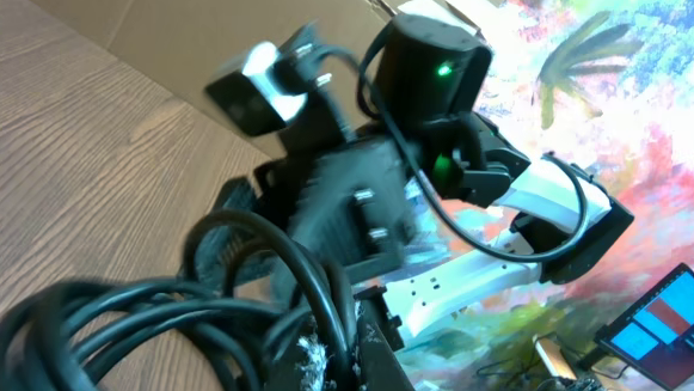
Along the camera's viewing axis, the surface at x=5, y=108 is 0.531 metres out.
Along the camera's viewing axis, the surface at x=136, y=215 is 0.556 metres out.
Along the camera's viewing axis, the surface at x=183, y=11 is 0.790 metres out.
